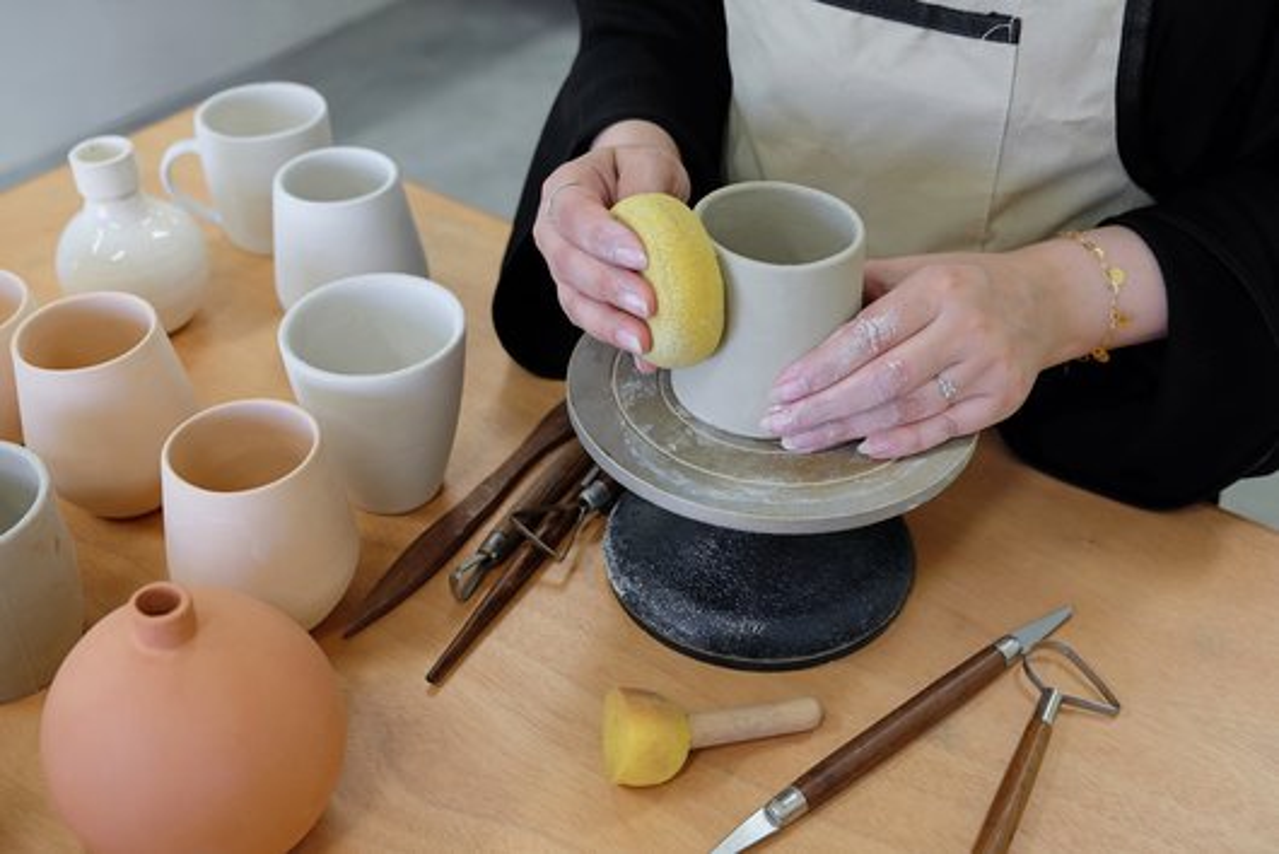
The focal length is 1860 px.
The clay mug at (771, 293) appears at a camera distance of 0.718 m.
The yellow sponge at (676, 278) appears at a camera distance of 0.715 m.
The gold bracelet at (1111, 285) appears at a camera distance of 0.793 m.
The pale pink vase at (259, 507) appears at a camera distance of 0.710 m.
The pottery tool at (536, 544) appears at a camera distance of 0.797 m.
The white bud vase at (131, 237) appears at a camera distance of 0.913 m.
